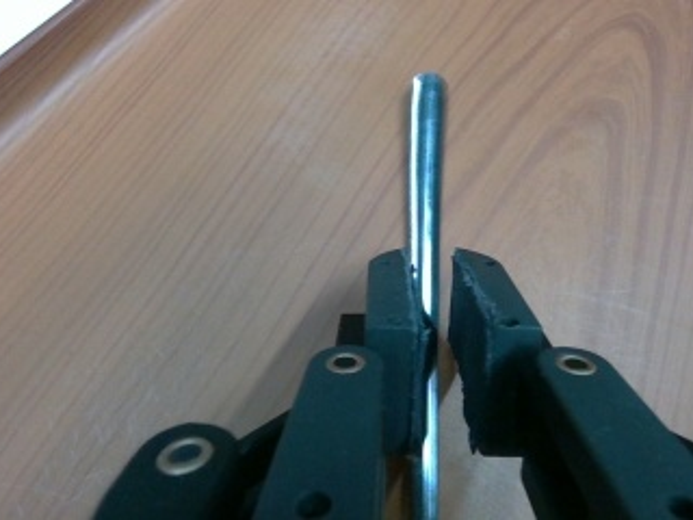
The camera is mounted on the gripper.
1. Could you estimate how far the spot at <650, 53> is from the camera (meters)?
0.158 meters
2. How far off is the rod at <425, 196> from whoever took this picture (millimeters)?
129 millimeters
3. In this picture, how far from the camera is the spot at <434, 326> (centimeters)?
9.7 centimeters
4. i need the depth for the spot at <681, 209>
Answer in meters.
0.133 meters
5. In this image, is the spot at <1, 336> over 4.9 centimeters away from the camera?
Yes
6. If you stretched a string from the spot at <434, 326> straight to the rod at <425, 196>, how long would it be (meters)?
0.045 meters
